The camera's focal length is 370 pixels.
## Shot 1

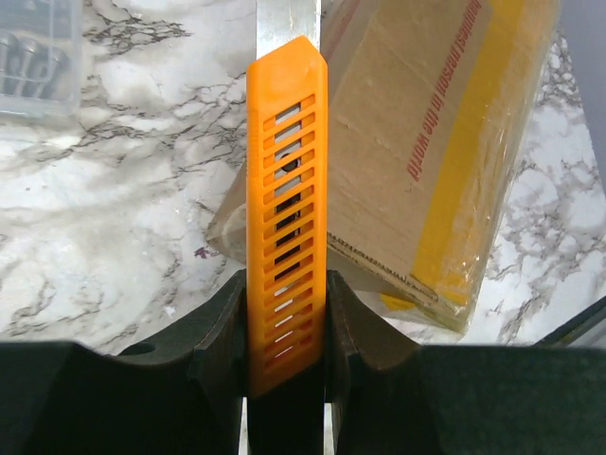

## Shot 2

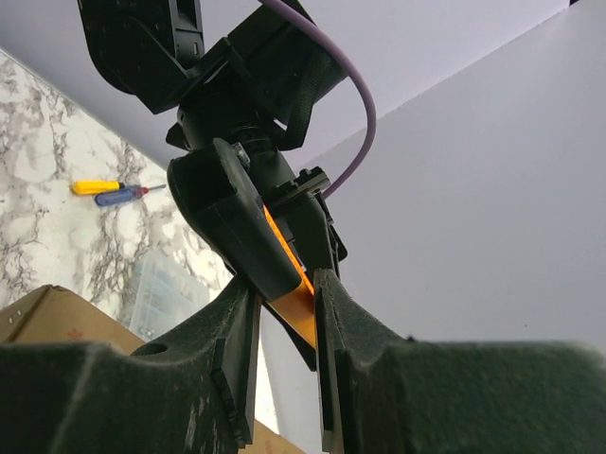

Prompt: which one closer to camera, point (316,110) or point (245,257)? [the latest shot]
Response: point (245,257)

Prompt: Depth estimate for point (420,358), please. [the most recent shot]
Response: 3.3 cm

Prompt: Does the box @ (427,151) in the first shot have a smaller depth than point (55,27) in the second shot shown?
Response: yes

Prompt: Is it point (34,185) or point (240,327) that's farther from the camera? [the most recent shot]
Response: point (34,185)

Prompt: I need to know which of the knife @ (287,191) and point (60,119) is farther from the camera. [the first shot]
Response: point (60,119)

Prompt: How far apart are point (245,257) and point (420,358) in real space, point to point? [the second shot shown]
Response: 8.3 cm

